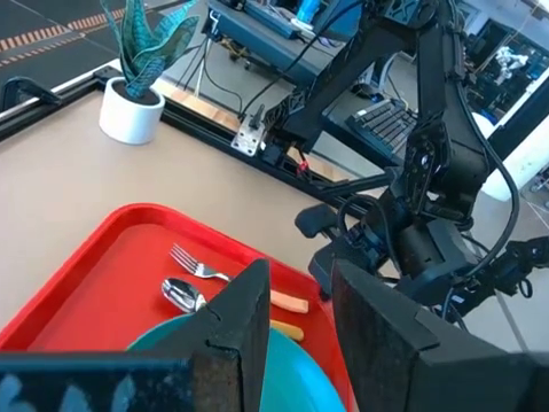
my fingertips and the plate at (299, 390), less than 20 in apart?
Yep

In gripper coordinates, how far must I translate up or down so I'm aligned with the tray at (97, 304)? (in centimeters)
18.9 cm down

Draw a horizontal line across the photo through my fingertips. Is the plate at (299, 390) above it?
Nope

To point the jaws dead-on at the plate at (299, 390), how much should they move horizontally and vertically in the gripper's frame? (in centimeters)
2.5 cm right and 28.1 cm down

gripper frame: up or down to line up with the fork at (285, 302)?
Down

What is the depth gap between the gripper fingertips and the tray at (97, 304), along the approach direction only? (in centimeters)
26.5 cm

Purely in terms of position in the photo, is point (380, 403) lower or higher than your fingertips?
Lower

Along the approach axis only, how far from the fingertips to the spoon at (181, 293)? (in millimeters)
300 mm

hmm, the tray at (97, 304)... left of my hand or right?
Left

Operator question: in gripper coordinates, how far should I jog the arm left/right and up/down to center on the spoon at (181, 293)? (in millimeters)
118 mm left and 196 mm down

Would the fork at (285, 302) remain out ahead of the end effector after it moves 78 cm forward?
Nope

